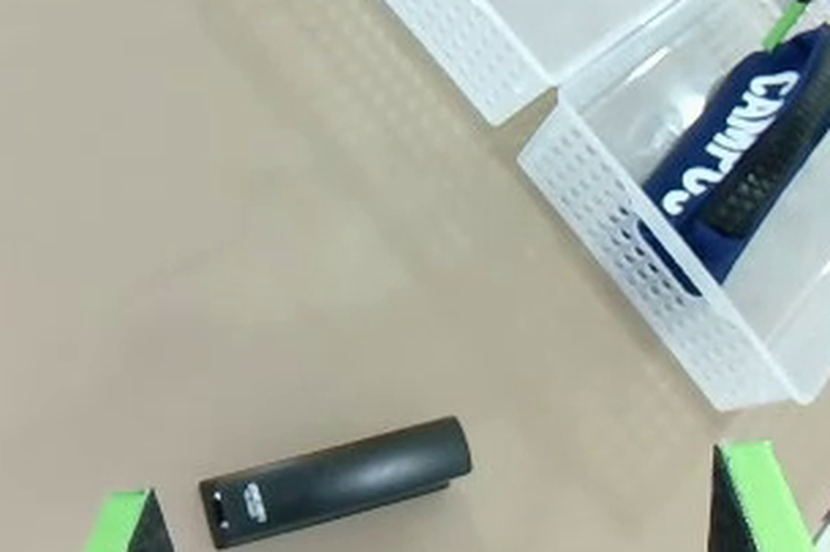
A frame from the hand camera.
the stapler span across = 3.1 cm.
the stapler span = 11.9 cm.
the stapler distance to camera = 41.6 cm.
